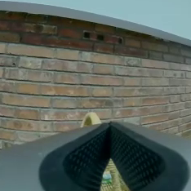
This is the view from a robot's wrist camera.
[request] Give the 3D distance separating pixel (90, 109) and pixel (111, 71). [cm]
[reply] 22.8
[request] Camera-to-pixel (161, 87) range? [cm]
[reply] 75.0
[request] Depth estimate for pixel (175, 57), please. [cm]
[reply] 76.0
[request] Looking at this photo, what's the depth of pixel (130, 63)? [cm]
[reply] 66.8
